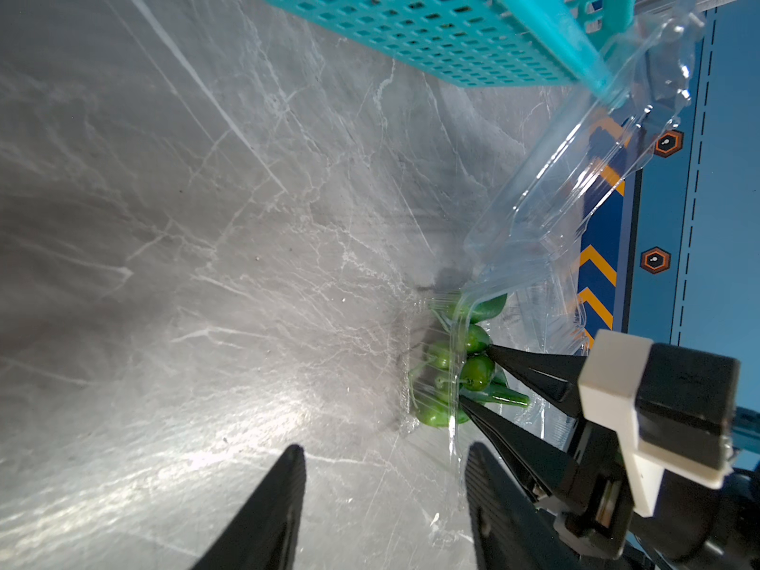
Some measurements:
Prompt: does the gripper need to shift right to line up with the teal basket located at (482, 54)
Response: yes

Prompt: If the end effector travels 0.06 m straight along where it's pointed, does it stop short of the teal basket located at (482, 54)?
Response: yes

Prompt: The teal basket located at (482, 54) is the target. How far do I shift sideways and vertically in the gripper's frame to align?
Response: right: 0.048 m / up: 0.111 m

